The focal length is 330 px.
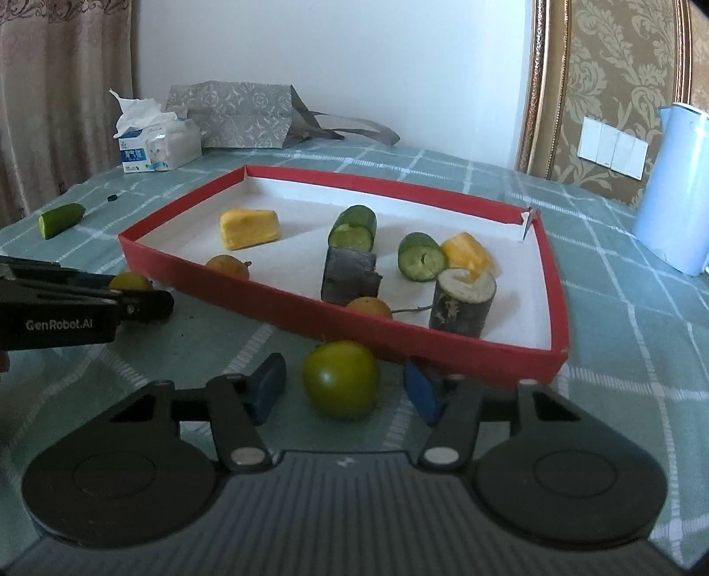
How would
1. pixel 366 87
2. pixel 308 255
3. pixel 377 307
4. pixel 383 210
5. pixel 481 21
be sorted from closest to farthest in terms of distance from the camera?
1. pixel 377 307
2. pixel 308 255
3. pixel 383 210
4. pixel 481 21
5. pixel 366 87

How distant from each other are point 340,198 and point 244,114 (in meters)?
0.332

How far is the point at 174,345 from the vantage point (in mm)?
175

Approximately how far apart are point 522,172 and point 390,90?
1.163ft

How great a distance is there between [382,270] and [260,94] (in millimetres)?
435

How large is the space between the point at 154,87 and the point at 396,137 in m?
0.912

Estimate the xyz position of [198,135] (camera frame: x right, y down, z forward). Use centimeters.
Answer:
(-25.9, -25.9, 50.9)

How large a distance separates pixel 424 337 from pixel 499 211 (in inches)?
7.64

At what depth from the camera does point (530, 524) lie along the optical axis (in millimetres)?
34

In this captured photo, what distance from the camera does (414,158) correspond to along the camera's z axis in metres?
0.517

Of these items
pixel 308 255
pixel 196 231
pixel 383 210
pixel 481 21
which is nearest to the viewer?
pixel 308 255

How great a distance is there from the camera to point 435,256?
218 millimetres

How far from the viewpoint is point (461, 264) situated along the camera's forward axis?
0.720 feet

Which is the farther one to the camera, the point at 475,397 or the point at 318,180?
the point at 318,180

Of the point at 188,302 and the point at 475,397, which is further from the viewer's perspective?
the point at 188,302

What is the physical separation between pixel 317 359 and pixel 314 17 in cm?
84.3

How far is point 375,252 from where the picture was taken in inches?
10.28

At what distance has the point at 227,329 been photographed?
0.189 meters

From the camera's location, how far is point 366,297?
0.179m

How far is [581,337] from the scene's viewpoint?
0.611 ft

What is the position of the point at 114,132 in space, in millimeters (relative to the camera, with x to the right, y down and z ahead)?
(-818, -528, 879)

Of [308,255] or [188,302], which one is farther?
[308,255]

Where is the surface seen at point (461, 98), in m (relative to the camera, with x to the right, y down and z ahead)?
(0.263, -0.412, 0.631)
